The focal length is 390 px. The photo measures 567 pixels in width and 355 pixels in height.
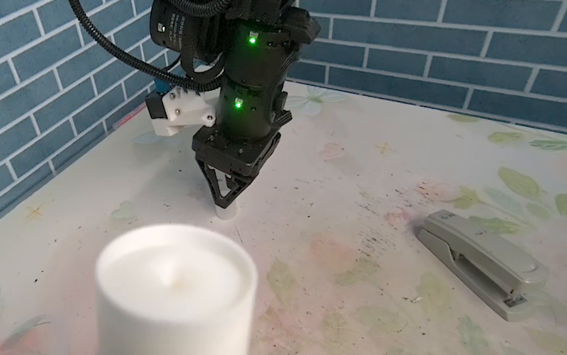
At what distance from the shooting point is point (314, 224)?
0.486m

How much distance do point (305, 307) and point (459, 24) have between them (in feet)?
1.522

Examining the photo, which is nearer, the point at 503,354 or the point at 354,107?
the point at 503,354

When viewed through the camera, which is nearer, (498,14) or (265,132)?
(265,132)

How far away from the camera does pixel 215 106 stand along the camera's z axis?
41.2 cm

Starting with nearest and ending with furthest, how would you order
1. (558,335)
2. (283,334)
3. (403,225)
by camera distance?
(283,334)
(558,335)
(403,225)

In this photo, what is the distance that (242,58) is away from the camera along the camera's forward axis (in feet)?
1.128

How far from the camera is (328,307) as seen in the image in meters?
0.406

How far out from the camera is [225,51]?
361mm

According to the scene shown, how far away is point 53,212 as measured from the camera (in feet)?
1.554

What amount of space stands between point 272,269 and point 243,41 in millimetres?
224

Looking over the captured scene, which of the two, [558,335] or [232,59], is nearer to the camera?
[232,59]

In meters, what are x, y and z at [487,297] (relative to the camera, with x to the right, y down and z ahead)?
(0.173, 0.102, 0.424)

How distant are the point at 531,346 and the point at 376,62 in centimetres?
46.3

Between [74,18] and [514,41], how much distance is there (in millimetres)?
618

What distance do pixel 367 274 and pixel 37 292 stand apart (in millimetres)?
361

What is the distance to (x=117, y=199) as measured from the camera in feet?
1.634

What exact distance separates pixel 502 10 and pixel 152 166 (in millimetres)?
510

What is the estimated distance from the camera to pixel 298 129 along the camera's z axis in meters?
0.629

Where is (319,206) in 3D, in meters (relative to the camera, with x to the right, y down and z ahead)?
(0.035, 0.035, 0.508)

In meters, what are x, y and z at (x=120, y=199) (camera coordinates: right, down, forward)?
(-0.224, 0.030, 0.499)

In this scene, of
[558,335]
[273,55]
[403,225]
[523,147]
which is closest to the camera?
[273,55]

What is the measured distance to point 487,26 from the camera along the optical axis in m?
0.652
